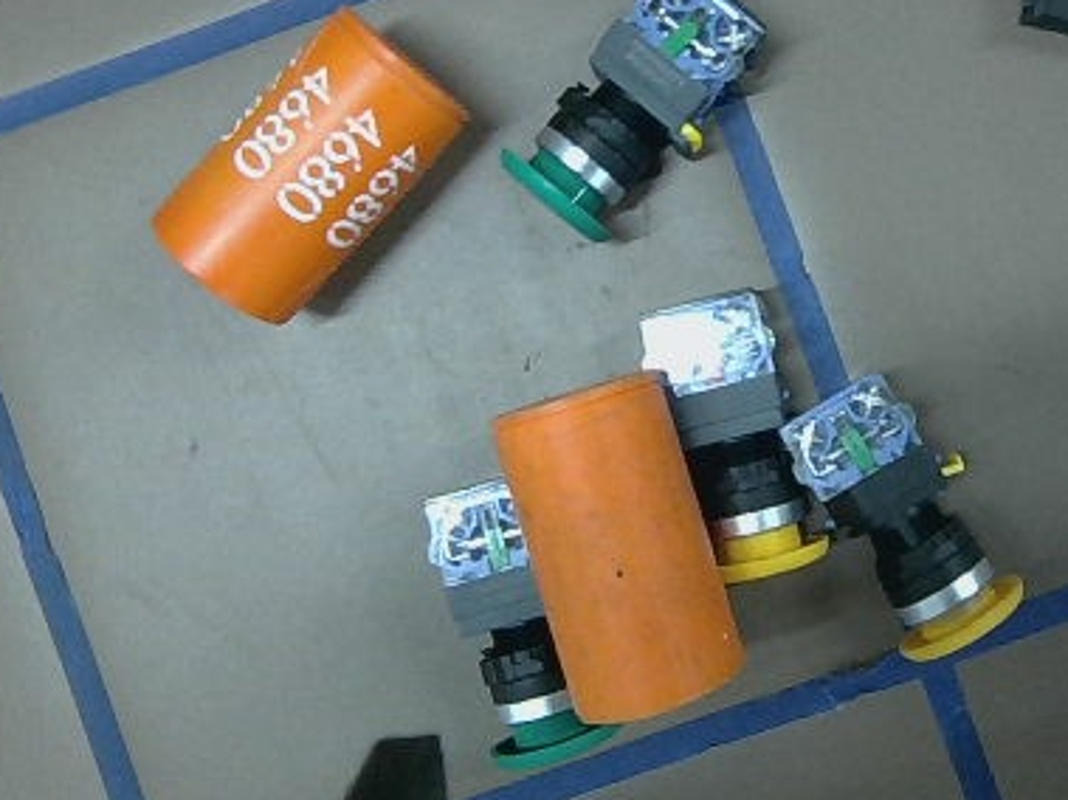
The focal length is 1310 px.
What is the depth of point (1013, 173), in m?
0.386
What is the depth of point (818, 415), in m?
0.357
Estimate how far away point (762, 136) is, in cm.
38.7
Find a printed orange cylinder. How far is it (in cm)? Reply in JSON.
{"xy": [339, 136], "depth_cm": 34.3}
